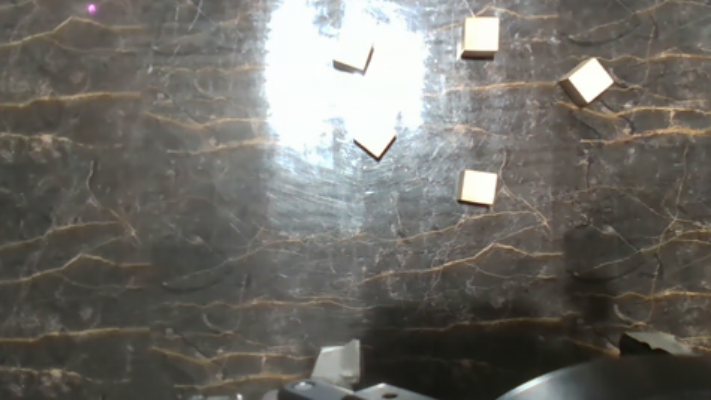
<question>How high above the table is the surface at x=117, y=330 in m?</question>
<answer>It's 0.000 m up.</answer>
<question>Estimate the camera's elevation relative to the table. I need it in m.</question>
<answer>The camera is at 0.424 m.</answer>
